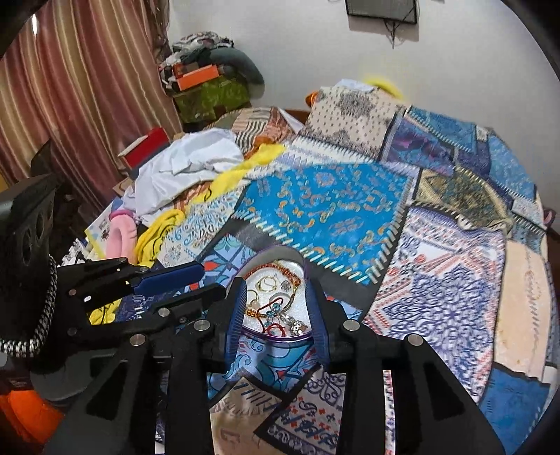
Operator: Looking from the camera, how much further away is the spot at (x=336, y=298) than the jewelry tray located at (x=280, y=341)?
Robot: 1.7 in
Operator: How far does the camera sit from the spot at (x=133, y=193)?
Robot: 27.2 in
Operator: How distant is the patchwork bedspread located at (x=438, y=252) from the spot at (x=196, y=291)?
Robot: 10.4 in
